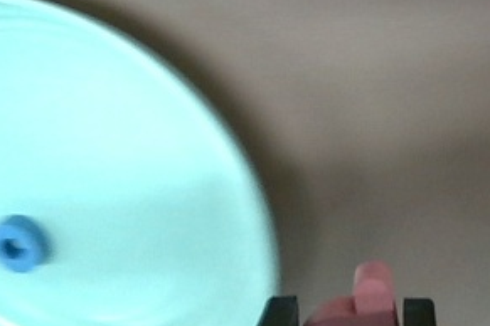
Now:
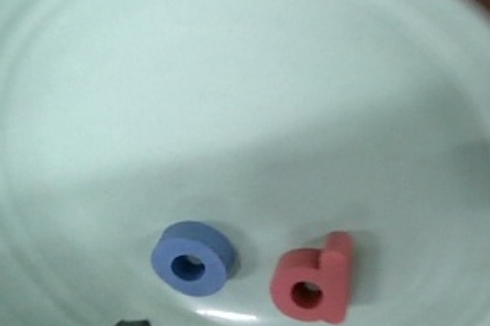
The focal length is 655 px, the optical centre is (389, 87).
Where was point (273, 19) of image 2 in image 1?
[82, 79]
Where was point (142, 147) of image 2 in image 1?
out of view
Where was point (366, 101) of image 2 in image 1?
[141, 144]
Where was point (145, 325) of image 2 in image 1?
on the gripper
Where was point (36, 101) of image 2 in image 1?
out of view
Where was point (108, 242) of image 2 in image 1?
out of view
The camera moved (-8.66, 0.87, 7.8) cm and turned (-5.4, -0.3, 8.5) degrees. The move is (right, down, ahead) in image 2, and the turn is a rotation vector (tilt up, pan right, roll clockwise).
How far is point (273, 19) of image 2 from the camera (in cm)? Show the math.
Same point in image 1: (82, 79)
Lens distortion: small
With the camera's turn undone = (82, 79) rotated by (5.4, 0.3, -8.5) degrees = (83, 63)
Disparity in x = 83 - 273 = -190 px
Pixels from centre = 83 - 389 = -306 px
Depth = (focal length * move right - pixels from centre * move ahead) / disparity = (655 * (-8.66) - (-306) * 7.8) / (-190) = (-5672.3 - (-2386.8)) / (-190) = -3285.5 / (-190) = 17.3 cm
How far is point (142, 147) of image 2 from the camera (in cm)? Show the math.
Same point in image 1: out of view, so can't triangulate
Estimated depth ~ 19.2 cm
